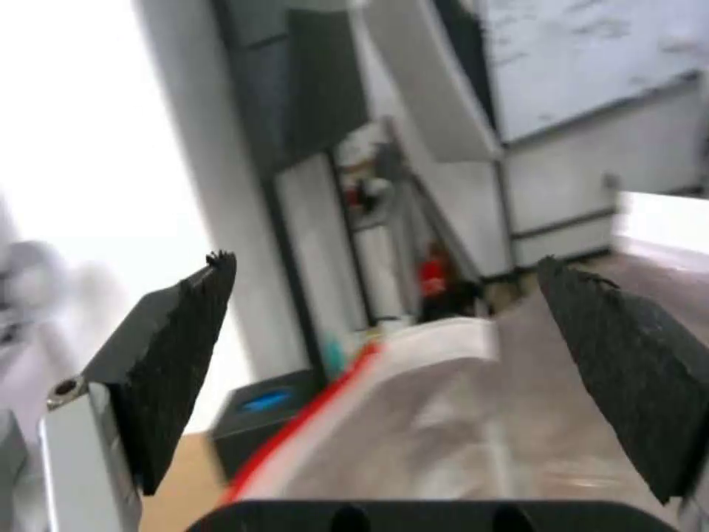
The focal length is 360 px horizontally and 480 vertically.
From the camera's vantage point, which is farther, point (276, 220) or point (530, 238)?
point (530, 238)

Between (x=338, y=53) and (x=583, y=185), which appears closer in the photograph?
(x=338, y=53)

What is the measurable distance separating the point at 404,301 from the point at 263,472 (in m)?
1.881

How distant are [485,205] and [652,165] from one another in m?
1.207

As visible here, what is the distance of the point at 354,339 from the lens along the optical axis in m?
1.241

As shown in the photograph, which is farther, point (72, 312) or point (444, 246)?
point (444, 246)

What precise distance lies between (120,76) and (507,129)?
2.471 meters

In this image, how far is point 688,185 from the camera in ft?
8.468

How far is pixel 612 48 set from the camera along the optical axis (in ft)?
7.757

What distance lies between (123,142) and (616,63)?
2885 millimetres

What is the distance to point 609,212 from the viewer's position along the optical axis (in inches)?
110.58

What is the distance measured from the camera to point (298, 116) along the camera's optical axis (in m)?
0.906

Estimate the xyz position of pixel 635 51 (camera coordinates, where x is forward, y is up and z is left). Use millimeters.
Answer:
(2345, 1069, -1842)

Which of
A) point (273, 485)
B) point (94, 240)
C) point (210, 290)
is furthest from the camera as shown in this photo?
point (94, 240)

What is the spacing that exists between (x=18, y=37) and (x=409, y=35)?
3.729ft

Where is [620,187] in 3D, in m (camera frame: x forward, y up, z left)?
(2.742, 0.463, -2.033)

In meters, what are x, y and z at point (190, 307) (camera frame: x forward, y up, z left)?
(0.094, -0.008, 0.043)

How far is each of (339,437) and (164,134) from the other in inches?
25.13

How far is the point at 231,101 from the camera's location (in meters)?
0.883

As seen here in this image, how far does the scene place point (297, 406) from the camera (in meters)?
0.680

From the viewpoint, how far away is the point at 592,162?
2758 millimetres

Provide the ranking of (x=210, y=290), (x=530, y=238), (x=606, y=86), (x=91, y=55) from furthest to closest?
(x=530, y=238) → (x=606, y=86) → (x=91, y=55) → (x=210, y=290)

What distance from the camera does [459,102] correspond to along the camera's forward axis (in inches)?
56.61
